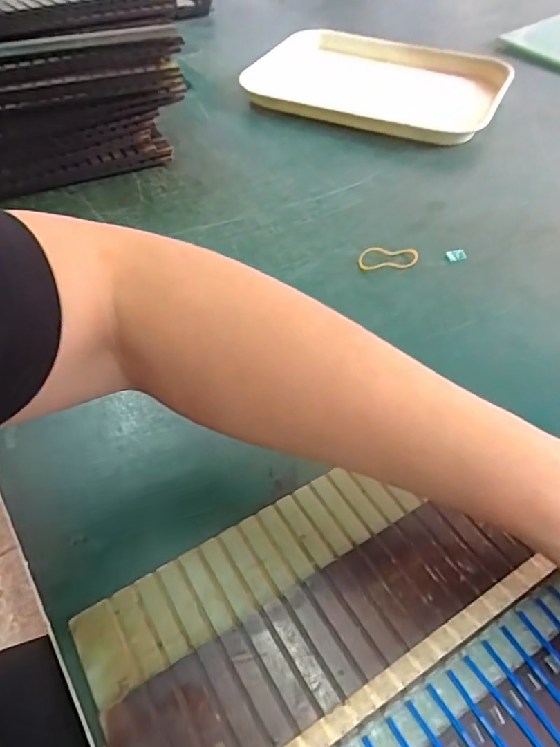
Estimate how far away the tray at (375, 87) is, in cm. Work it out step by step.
Edges: (243, 69), (496, 111)
Actual size ≈ 32.4 cm
Size in the image = √((496 − 243)² + (111 − 69)²) = 256 px
Focal length ≈ 520 px
Depth = focal length × actual size / size in the image = 520 × 32.4 / 256 = 65.8 cm
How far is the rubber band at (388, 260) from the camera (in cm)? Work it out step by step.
Edges: (357, 259), (418, 256)
Actual size ≈ 5.2 cm
Size in the image = √((418 − 357)² + (259 − 256)²) = 61 px
Depth = focal length × actual size / size in the image = 520 × 5.2 / 61 = 44.3 cm
